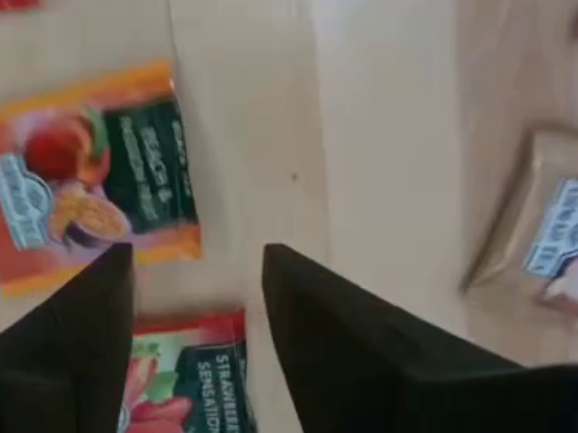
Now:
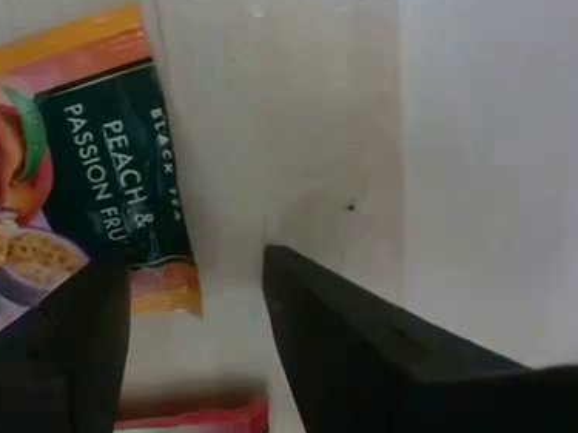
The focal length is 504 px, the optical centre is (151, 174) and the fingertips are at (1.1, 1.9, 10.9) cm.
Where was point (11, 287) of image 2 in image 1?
[78, 234]
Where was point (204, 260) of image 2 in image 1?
[203, 220]
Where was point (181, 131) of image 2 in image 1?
[192, 132]
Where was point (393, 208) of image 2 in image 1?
[321, 178]
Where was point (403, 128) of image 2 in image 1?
[323, 127]
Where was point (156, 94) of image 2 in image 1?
[176, 115]
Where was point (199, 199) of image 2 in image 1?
[202, 175]
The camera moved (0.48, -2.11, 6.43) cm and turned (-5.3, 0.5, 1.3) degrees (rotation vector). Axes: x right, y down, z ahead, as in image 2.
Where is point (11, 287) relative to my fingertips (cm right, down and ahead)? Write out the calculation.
In image 1: (78, 234)
Lens distortion: small
Corrected for the turn = (78, 234) rotated by (5.3, -0.5, -1.3) degrees = (75, 189)
Shift in y = 189 − 287 = -98 px
Pixels from centre = 189 − 174 = 15 px
Depth = (focal length × move down − pixels from centre × move ahead) ÷ shift = (504 × (-2.11) − 15 × 6.43) ÷ (-98) = (-1063.44 − 96.45) ÷ (-98) = -1159.89 ÷ (-98) = 11.8 cm
Right of the camera = (x − centre x) × depth ÷ focal length = (11 − 151) × 11.8 ÷ 504 = -3.3 cm
Down from the camera = (y − centre y) × depth ÷ focal length = (287 − 174) × 11.8 ÷ 504 = 2.6 cm
From the fingertips = (right, down, depth) − fingertips = (-3.3, 2.6, 11.8) − (1.1, 1.9, 10.9) = (-4.4, 0.7, 0.9) cm
Between the fingers? maybe
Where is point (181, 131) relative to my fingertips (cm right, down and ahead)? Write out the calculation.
In image 1: (192, 132)
Lens distortion: small
Corrected for the turn = (192, 132) rotated by (5.3, -0.5, -1.3) degrees = (187, 84)
Shift in y = 84 − 131 = -47 px
Pixels from centre = 84 − 174 = -90 px
Depth = (focal length × move down − pixels from centre × move ahead) ÷ shift = (504 × (-2.11) − (-90) × 6.43) ÷ (-47) = (-1063.44 − (-578.7)) ÷ (-47) = -484.74 ÷ (-47) = 10.3 cm
Right of the camera = (x − centre x) × depth ÷ focal length = (181 − 151) × 10.3 ÷ 504 = 0.6 cm
Down from the camera = (y − centre y) × depth ÷ focal length = (131 − 174) × 10.3 ÷ 504 = -0.9 cm
From the fingertips = (right, down, depth) − fingertips = (0.6, -0.9, 10.3) − (1.1, 1.9, 10.9) = (-0.5, -2.8, -0.6) cm
Between the fingers? no
